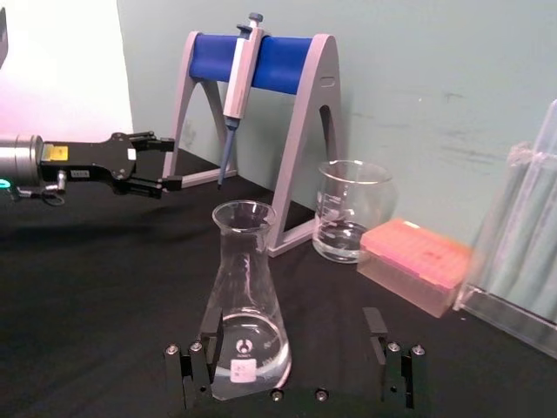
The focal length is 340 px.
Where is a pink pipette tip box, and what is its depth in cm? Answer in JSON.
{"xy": [416, 263], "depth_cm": 37.6}
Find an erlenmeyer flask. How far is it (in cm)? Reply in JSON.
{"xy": [254, 363], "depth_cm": 25.0}
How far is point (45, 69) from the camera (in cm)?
90.3
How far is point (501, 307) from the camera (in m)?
0.384
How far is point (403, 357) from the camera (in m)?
0.134
